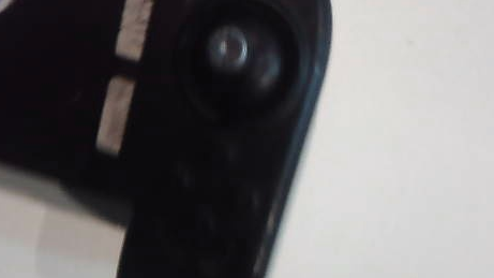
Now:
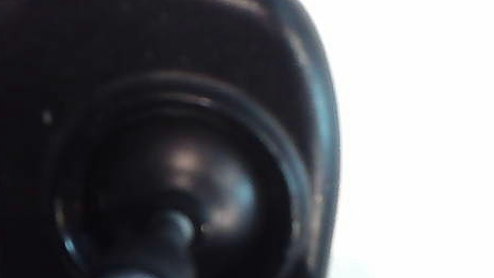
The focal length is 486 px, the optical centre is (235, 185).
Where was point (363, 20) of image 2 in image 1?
out of view
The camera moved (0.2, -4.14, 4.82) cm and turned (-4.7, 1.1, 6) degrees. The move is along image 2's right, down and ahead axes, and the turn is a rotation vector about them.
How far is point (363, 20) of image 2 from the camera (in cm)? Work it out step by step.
Same point in image 1: out of view, so can't triangulate
Depth ≈ 9.0 cm
